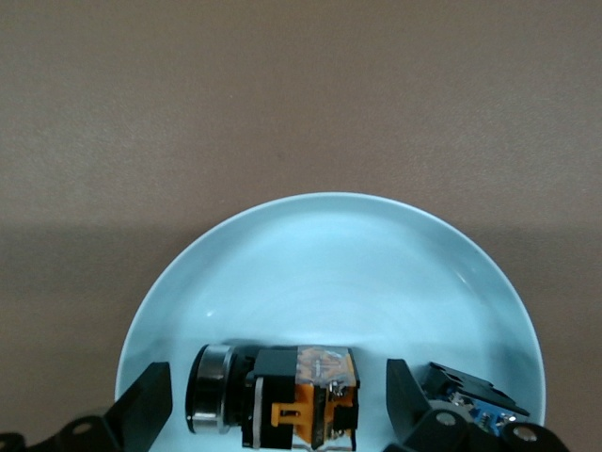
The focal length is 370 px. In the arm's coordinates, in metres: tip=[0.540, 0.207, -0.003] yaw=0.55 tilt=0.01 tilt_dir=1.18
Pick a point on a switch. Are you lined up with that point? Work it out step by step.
Switch: at (282, 397)
Where the gripper would land: (281, 368)
Gap right in the picture ≈ 0.002 m
Gap up in the picture ≈ 0.001 m
Picture right, in the arm's axes = (cos(yaw), sin(yaw)) = (cos(0.55), sin(0.55)) = (0.853, 0.523)
Picture up, in the arm's axes = (-sin(yaw), cos(yaw)) = (-0.523, 0.853)
Move = gap right · picture right + gap up · picture up = 0.002 · (0.853, 0.523) + 0.001 · (-0.523, 0.853) = (0.001, 0.002) m
New position = tip + move = (0.540, 0.207) + (0.001, 0.002) = (0.541, 0.209) m
Length of the move = √(0.001² + 0.002²) = 0.002 m
Lined up (within 0.02 m)? 0.002 < 0.02, so yes
